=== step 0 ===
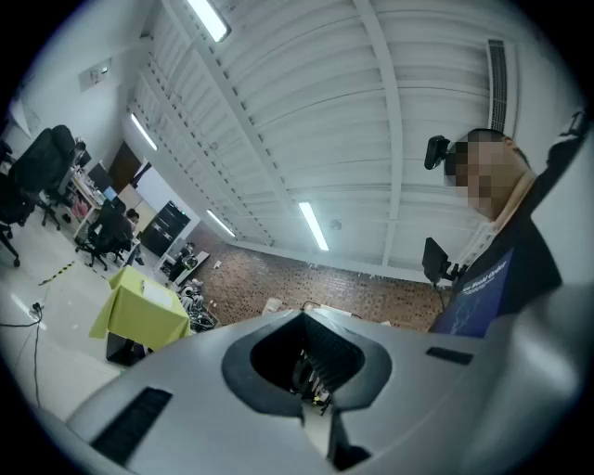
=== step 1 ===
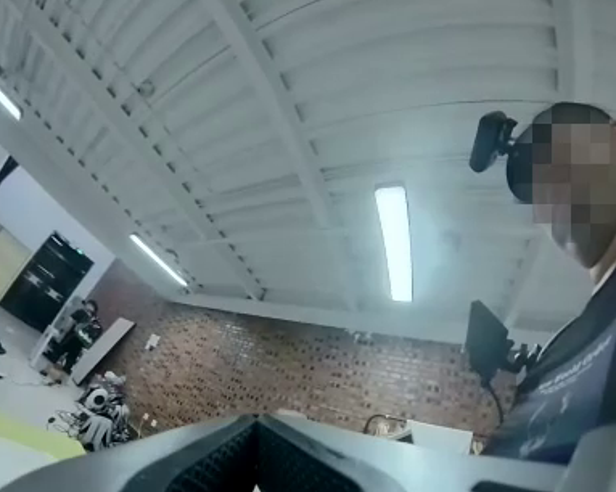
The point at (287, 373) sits 263cm from the camera.
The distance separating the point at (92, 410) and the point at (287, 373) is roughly 313cm.
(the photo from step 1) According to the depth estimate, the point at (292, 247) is 282cm from the camera.
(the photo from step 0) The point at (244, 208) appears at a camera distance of 343cm.
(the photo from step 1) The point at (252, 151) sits 203cm from the camera.
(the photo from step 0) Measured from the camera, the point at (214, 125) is 175cm away.
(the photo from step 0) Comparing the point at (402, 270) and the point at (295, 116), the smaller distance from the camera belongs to the point at (295, 116).
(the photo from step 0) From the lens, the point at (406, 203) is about 168cm away.
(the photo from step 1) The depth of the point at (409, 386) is 217cm.
